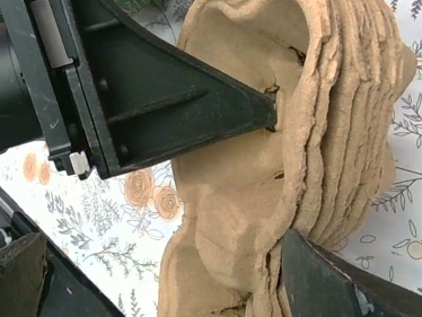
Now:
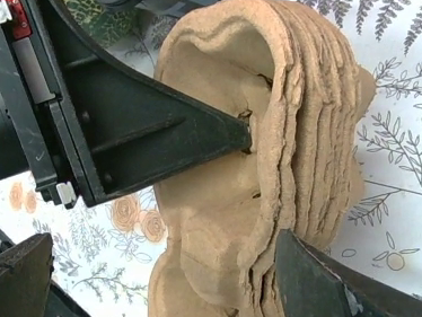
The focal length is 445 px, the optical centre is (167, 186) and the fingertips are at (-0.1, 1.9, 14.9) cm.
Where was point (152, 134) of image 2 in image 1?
[172, 106]
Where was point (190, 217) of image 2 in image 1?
[207, 195]
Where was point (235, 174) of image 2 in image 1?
[257, 152]
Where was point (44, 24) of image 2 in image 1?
out of view
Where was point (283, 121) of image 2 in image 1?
[315, 98]
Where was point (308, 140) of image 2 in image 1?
[341, 120]
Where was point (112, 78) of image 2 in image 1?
[133, 44]
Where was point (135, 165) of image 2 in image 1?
[153, 138]
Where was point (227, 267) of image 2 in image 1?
[243, 250]
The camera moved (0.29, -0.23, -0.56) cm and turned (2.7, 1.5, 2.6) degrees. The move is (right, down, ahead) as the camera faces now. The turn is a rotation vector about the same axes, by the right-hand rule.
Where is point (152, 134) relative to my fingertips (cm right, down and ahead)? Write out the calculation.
Same point in image 1: (172, 106)
Lens distortion: small
Corrected for the turn = (172, 106) rotated by (-2.7, -1.5, -2.6) degrees = (157, 128)
Shift in y = 128 - 134 = -6 px, too small to triangulate
Estimated depth ~ 20.7 cm
Right of the camera = (x - centre x) * depth / focal length = (152 - 167) * 20.7 / 445 = -0.7 cm
Down from the camera = (y - centre y) * depth / focal length = (134 - 186) * 20.7 / 445 = -2.4 cm
From the fingertips = (right, down, depth) - fingertips = (-0.7, -2.4, 20.7) - (-0.1, 1.9, 14.9) = (-0.6, -4.3, 5.8) cm
Would closing now pinch that exact spot? no
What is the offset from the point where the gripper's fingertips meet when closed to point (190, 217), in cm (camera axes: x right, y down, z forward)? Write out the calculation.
Same point in image 1: (207, 195)
Lens distortion: small
Corrected for the turn = (207, 195) rotated by (-2.7, -1.5, -2.6) degrees = (196, 214)
Shift in x = 196 - 190 = 6 px, too small to triangulate
Estimated depth ~ 21.3 cm
Right of the camera = (x - centre x) * depth / focal length = (190 - 167) * 21.3 / 445 = 1.1 cm
Down from the camera = (y - centre y) * depth / focal length = (217 - 186) * 21.3 / 445 = 1.5 cm
From the fingertips = (right, down, depth) - fingertips = (1.1, 1.5, 21.3) - (-0.1, 1.9, 14.9) = (1.2, -0.4, 6.4) cm
Would closing now pinch that exact spot? no
